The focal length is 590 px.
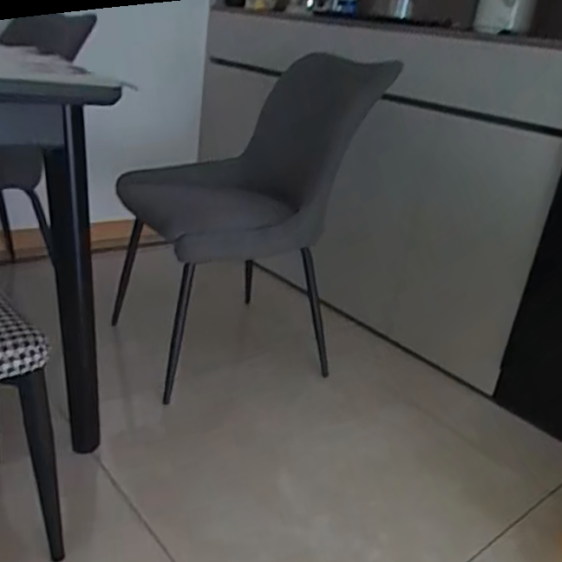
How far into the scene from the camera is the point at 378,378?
1.629m

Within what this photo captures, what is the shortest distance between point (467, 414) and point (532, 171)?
631 millimetres

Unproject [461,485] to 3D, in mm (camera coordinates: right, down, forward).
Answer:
(398, 449, 1290)

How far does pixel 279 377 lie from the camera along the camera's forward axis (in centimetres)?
156.6

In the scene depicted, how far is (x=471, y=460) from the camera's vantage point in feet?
4.490

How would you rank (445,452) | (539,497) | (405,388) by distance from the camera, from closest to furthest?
(539,497)
(445,452)
(405,388)

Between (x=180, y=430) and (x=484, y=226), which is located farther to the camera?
(x=180, y=430)

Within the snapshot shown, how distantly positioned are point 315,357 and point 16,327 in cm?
90.1

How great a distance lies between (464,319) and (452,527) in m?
0.567

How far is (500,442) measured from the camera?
1.417 m

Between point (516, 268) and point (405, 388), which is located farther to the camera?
point (405, 388)

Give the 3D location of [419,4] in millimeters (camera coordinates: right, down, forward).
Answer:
(385, -768, 1631)

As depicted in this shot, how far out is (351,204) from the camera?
4.562 ft

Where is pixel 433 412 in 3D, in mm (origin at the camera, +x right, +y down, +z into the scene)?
(400, 345, 1541)

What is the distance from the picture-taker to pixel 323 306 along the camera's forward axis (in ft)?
5.584

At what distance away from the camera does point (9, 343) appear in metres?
0.784

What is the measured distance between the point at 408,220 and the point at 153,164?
2.073 ft

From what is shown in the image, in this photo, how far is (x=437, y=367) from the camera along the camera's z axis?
1.663m

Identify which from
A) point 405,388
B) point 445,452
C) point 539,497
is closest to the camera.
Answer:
point 539,497

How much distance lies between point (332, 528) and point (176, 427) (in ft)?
2.165

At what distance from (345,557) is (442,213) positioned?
795 mm

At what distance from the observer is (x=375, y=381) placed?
1.627 m

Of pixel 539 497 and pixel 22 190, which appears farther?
pixel 22 190
